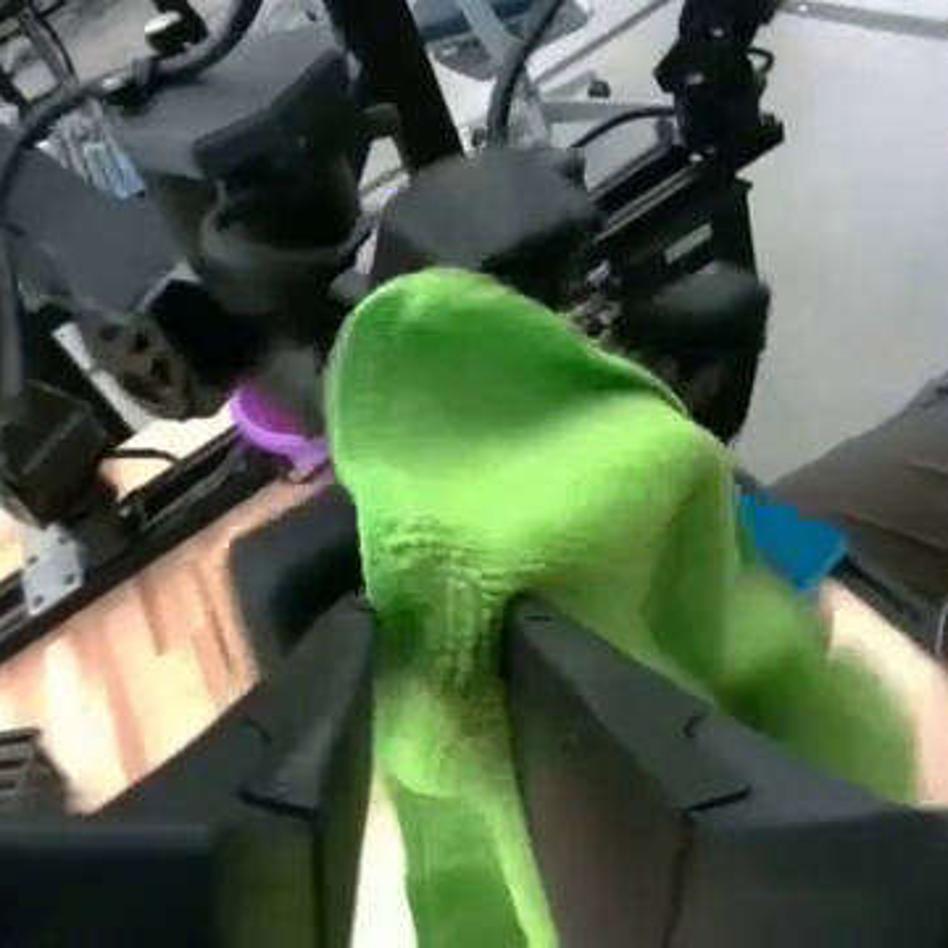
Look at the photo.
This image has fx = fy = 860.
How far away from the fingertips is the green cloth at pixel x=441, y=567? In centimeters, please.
0.8 centimeters
